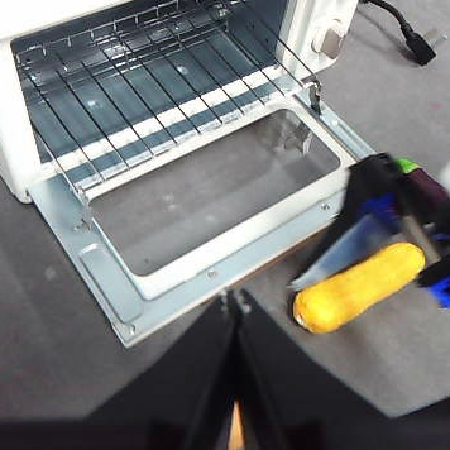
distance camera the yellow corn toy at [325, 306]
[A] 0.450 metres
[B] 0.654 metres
A
